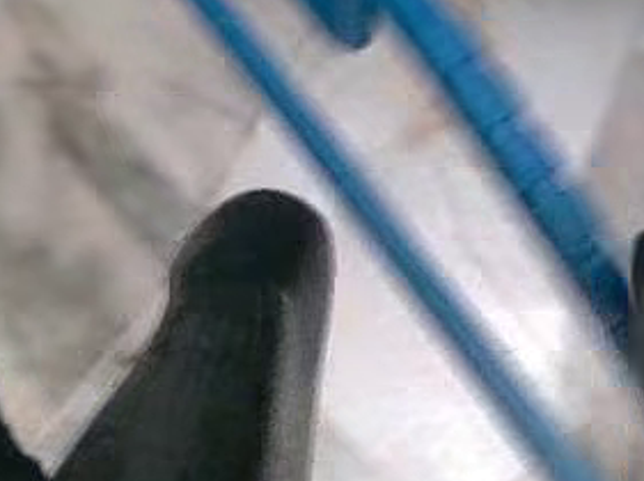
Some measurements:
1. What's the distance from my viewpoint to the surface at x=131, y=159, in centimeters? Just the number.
95
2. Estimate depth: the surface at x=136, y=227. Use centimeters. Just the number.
93
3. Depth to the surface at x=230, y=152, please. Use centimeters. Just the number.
95
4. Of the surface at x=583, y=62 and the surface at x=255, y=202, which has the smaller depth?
surface at x=255, y=202
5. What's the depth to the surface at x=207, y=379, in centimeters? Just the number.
7
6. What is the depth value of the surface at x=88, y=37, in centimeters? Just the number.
100
